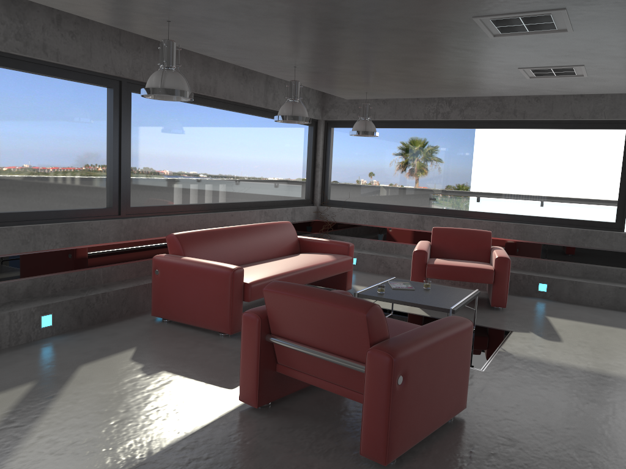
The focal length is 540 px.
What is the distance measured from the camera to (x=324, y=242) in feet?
23.7

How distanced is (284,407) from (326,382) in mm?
480

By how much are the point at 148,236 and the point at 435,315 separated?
341 cm

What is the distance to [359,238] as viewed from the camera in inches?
361

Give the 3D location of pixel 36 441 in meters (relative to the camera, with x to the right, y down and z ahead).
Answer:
(-1.56, 1.17, 3.05)

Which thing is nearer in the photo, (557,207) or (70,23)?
(70,23)

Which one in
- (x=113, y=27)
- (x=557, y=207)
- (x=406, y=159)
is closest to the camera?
(x=113, y=27)

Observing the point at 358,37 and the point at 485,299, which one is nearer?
the point at 358,37

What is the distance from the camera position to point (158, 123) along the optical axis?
6.32 m

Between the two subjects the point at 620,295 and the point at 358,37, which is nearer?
the point at 358,37

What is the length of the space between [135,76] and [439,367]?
443cm

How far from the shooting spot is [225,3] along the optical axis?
3520 millimetres

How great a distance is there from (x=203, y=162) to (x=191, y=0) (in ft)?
12.0

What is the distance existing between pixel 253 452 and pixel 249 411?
1.67 feet

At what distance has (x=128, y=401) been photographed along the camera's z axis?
11.9ft

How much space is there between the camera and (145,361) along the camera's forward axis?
4.35 metres

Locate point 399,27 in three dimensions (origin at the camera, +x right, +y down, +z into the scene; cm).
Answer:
(62, -149, 390)

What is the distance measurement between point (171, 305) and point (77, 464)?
2.55 metres

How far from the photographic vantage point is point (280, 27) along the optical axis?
13.3ft

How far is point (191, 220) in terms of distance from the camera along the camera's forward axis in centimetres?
676

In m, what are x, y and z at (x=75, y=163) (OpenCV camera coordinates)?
(-2.37, -0.71, 5.42)

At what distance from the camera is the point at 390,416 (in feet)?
9.42

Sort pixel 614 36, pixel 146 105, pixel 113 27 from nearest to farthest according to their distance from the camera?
pixel 614 36 → pixel 113 27 → pixel 146 105
